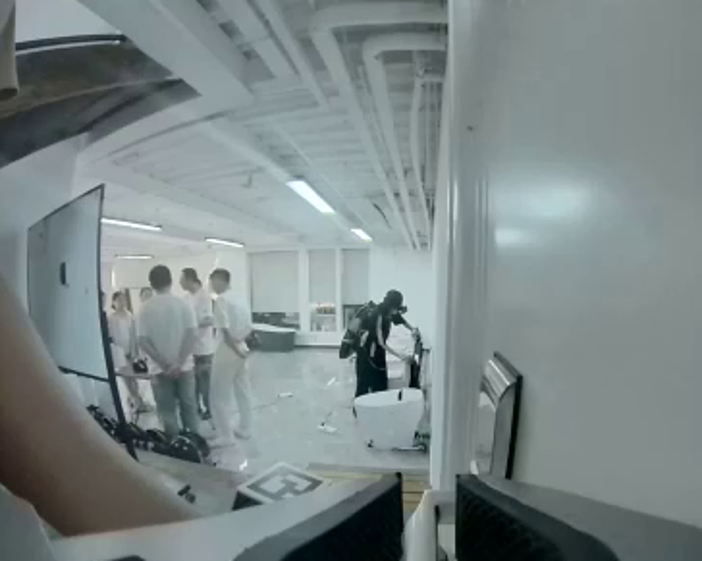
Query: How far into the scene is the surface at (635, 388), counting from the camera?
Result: Approximately 5.3 centimeters.
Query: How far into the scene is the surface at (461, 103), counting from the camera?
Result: Approximately 32.6 centimeters.
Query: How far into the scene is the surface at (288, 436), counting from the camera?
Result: Approximately 266.9 centimeters.
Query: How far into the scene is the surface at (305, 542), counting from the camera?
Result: Approximately 5.5 centimeters.
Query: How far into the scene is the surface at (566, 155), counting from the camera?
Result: Approximately 10.4 centimeters.
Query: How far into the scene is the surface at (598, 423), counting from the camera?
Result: Approximately 6.8 centimeters.
